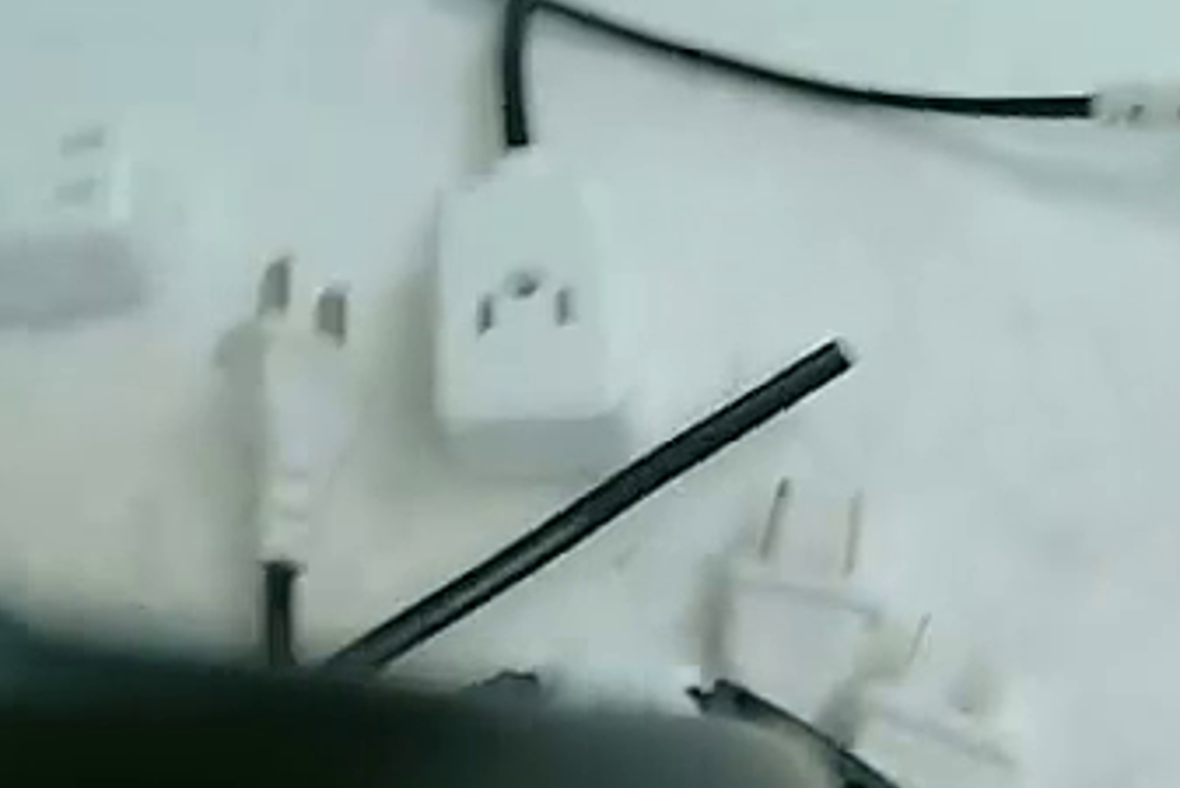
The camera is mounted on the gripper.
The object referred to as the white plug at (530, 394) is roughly 51 millimetres long.
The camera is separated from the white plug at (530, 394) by 235 millimetres.
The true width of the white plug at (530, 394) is 27 millimetres.
